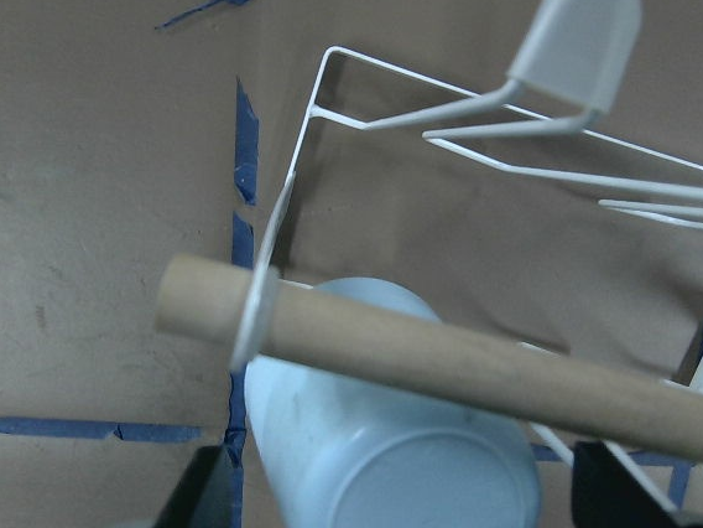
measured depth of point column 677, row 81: 25.9cm
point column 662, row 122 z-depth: 26.3cm
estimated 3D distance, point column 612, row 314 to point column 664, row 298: 2.7cm
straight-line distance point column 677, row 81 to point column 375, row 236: 15.7cm
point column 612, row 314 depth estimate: 28.5cm
